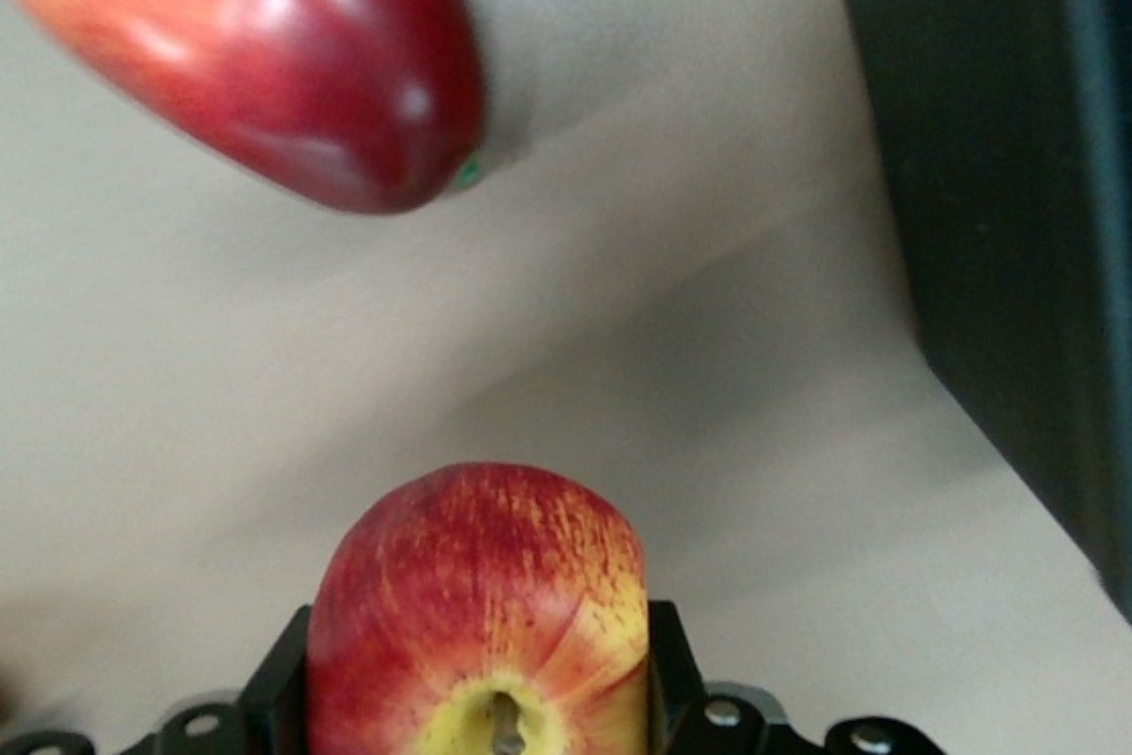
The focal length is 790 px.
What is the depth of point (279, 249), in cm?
21.1
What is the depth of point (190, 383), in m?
0.225
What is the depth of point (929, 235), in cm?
18.7
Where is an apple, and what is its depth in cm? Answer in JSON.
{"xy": [479, 648], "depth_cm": 12.6}
